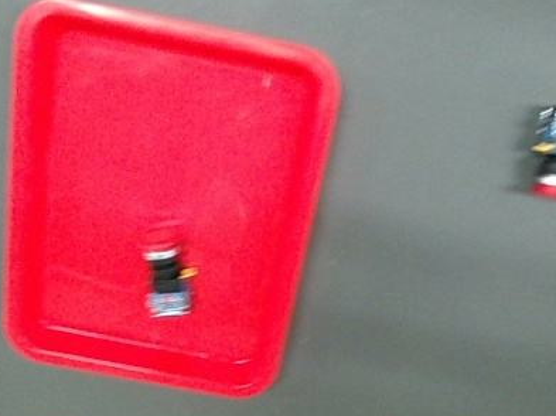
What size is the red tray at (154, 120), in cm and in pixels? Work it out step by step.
Actual size ≈ 33.7 cm
Opposite edges: (117, 375), (185, 22)
Apparent size = √((185 − 117)² + (375 − 22)²) = 359 px
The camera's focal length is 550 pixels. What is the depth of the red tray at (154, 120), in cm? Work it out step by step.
Depth = focal length × actual size ÷ apparent size = 550 × 33.7 ÷ 359 = 51.6 cm
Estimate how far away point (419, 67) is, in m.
0.468
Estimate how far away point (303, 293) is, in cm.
53.8
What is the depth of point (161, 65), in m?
0.471
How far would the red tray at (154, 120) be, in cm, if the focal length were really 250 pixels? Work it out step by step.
Depth = focal length × actual size ÷ apparent size = 250 × 33.7 ÷ 359 = 23.5 cm
